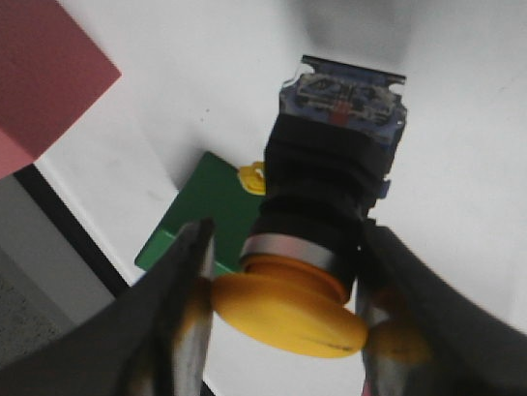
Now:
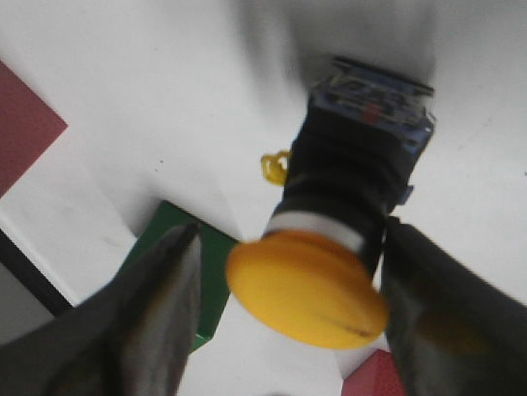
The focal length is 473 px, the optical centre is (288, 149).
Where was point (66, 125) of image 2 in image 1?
[119, 73]
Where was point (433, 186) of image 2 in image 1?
[474, 130]
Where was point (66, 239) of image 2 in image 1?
[110, 193]
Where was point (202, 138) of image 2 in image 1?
[248, 85]
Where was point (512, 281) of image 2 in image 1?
out of view
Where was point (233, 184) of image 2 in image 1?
hidden
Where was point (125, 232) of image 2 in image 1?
[168, 185]
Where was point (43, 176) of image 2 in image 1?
[93, 127]
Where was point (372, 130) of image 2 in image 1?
moved
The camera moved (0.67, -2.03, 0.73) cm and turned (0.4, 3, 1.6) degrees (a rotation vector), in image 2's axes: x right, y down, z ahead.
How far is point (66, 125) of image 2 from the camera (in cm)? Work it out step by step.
Match in image 1: (119, 73)
Lens distortion: small
With the camera's turn undone = (119, 73) rotated by (-0.4, -3, -1.6) degrees = (89, 80)
Disparity in y = 80 - 125 = -45 px
Pixels from centre = 80 - 149 = -69 px
Depth = (focal length * move down - pixels from centre * move ahead) / disparity = (473 * (-2.03) - (-69) * 0.73) / (-45) = (-960.19 - (-50.37)) / (-45) = -909.82 / (-45) = 20.2 cm
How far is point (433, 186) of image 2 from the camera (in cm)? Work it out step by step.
Match in image 1: (474, 130)
Lens distortion: small
With the camera's turn undone = (474, 130) rotated by (-0.4, -3, -1.6) degrees = (445, 129)
Disparity in y = 129 - 186 = -57 px
Pixels from centre = 129 - 149 = -20 px
Depth = (focal length * move down - pixels from centre * move ahead) / disparity = (473 * (-2.03) - (-20) * 0.73) / (-57) = (-960.19 - (-14.6)) / (-57) = -945.59 / (-57) = 16.6 cm
